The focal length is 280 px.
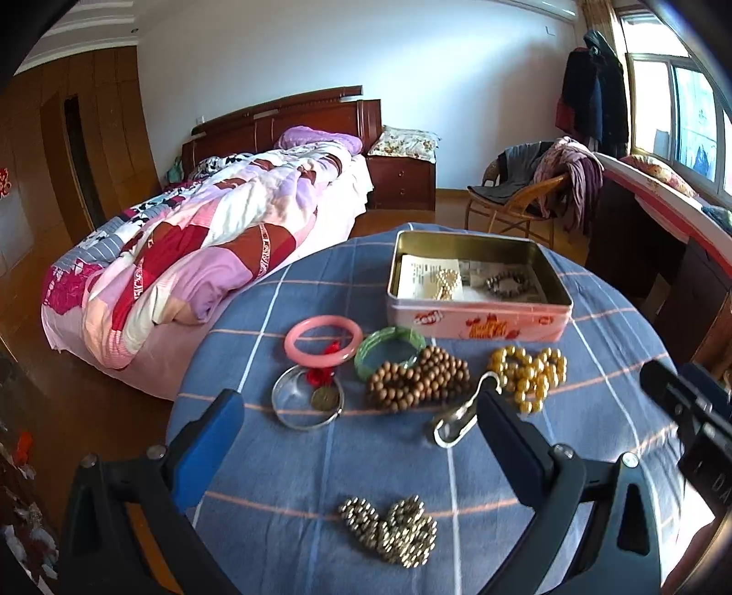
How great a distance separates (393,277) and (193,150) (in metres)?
2.892

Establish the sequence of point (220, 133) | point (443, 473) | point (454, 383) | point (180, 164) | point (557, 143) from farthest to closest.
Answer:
1. point (180, 164)
2. point (220, 133)
3. point (557, 143)
4. point (454, 383)
5. point (443, 473)

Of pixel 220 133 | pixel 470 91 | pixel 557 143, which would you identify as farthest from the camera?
pixel 220 133

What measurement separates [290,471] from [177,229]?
83.0cm

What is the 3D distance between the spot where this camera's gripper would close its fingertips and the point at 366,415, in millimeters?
95

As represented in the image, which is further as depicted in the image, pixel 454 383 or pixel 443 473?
pixel 454 383

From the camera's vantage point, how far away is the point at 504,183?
4.026ft

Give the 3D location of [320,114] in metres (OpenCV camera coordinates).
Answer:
(-0.287, -1.561, 1.806)

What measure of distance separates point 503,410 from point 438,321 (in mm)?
173

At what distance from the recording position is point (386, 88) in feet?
5.644

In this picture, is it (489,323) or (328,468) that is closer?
(328,468)

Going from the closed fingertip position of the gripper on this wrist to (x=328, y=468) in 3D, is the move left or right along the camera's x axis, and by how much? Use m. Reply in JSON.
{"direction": "left", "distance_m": 0.021}

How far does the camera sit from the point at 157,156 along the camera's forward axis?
2.277 m

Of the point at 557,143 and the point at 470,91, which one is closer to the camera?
the point at 557,143

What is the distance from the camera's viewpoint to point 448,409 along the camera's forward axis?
0.682 feet

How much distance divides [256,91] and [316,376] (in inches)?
107.69

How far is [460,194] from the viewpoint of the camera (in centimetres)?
217.8

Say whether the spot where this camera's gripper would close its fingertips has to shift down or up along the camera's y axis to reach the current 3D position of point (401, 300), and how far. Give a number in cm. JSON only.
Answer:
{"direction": "up", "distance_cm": 4.5}

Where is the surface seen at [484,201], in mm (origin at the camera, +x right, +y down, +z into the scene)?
(576, -501, 1103)

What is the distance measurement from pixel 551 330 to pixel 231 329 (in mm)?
342

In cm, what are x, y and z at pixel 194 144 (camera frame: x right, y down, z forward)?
(-160.8, -164.8, 205.3)

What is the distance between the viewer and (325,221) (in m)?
1.059

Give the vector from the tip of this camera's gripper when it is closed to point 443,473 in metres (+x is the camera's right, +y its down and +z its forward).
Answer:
(0.061, 0.079, 0.036)

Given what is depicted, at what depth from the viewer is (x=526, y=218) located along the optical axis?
3.248ft

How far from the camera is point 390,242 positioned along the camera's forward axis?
405 mm

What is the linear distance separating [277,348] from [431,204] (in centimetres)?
202.5

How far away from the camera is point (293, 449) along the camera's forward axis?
0.625ft
